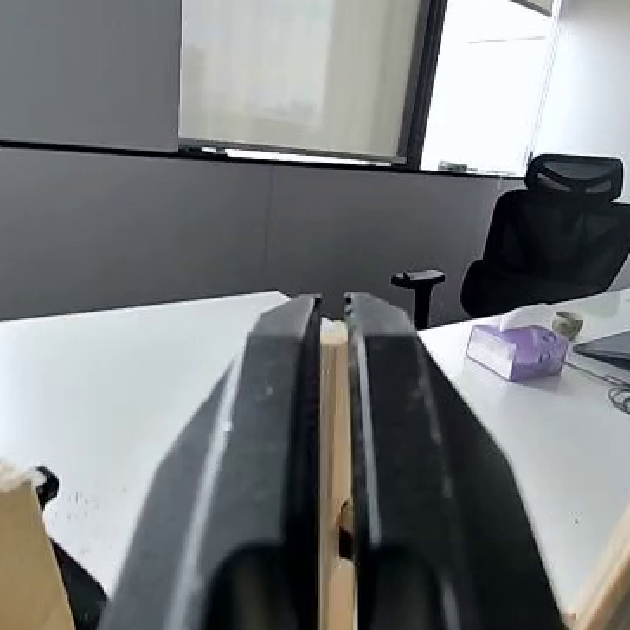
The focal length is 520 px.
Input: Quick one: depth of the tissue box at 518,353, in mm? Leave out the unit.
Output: 783
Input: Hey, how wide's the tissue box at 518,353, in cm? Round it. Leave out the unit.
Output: 8
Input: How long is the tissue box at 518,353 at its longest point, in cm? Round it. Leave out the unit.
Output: 15
